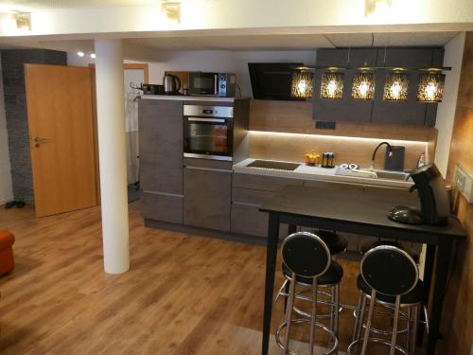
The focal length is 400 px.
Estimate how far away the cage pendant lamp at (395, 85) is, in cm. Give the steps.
Opposite edges: (396, 70), (396, 101)
Physical span ≈ 19.7 cm
Span in the image = 101 - 70 = 31 px
Depth = focal length · physical span / span in the image = 400 · 19.7 / 31 = 254.2 cm
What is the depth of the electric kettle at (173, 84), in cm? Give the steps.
Opposite edges: (171, 73), (171, 95)
Physical span ≈ 24.9 cm
Span in the image = 95 - 73 = 22 px
Depth = focal length · physical span / span in the image = 400 · 24.9 / 22 = 452.7 cm
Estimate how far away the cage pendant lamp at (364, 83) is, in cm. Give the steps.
Opposite edges: (363, 71), (363, 99)
Physical span ≈ 18.8 cm
Span in the image = 99 - 71 = 28 px
Depth = focal length · physical span / span in the image = 400 · 18.8 / 28 = 268.6 cm
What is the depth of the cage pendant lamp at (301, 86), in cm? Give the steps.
Opposite edges: (301, 70), (301, 98)
Physical span ≈ 20.3 cm
Span in the image = 98 - 70 = 28 px
Depth = focal length · physical span / span in the image = 400 · 20.3 / 28 = 290.0 cm
